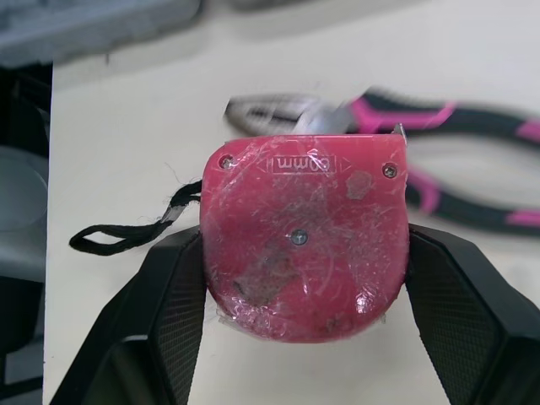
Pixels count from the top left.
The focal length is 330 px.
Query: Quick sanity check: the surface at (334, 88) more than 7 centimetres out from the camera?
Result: Yes
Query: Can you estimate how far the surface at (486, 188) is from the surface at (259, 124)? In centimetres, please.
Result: Around 10.4 centimetres
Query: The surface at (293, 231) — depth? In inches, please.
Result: Around 3.5 inches
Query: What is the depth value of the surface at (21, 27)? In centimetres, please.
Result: Around 17.0 centimetres
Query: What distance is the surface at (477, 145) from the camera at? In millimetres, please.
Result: Around 148 millimetres
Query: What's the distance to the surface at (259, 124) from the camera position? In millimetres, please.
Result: Around 153 millimetres
